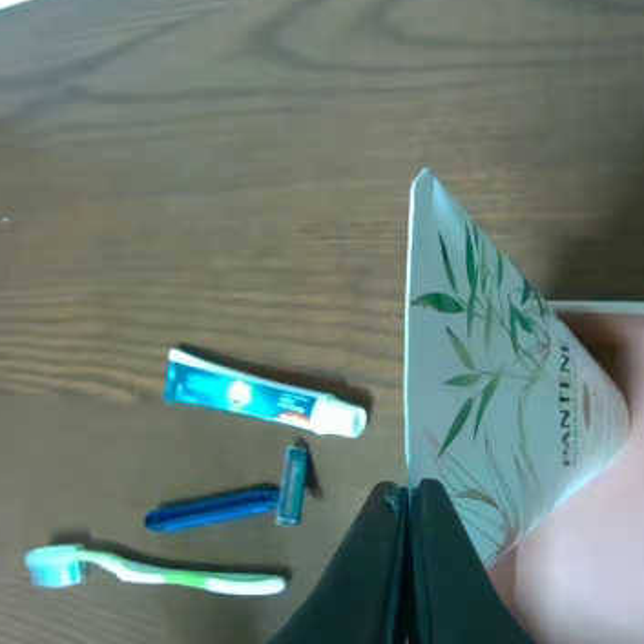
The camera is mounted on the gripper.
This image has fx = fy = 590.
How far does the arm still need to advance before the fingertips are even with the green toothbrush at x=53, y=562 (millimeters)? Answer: Approximately 202 mm.
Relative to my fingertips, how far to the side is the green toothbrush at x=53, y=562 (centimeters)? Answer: 22.5 cm left.
